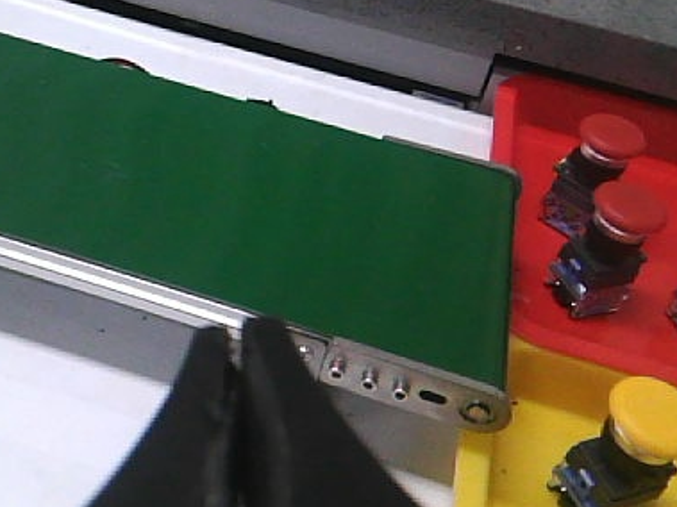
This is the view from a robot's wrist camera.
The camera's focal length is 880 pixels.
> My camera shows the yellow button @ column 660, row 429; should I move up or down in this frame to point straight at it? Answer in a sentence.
Shift down, then it points at the yellow button @ column 660, row 429.
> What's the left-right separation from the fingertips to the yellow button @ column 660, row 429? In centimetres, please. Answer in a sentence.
It's 16.8 cm to the right.
